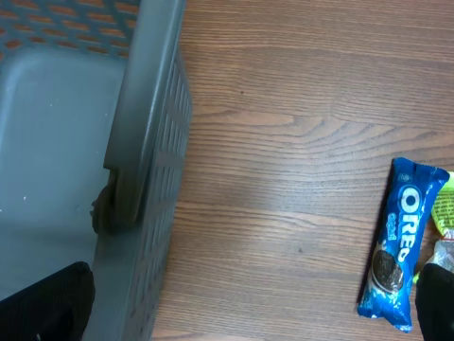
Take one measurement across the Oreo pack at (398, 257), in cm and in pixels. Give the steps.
Physical size ≈ 18.7 cm
Opposite edges: (384, 316), (422, 165)
Size in the image = √((422 - 384)² + (316 - 165)²) = 156 px
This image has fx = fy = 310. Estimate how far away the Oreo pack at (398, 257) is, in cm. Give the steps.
Distance = focal length · physical size / size in the image = 310 · 18.7 / 156 = 37.2 cm
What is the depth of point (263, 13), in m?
0.396
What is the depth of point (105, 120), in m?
0.383
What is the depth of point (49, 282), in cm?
7.8
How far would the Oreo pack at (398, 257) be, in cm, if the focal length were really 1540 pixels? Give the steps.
Distance = focal length · physical size / size in the image = 1540 · 18.7 / 156 = 184.6 cm
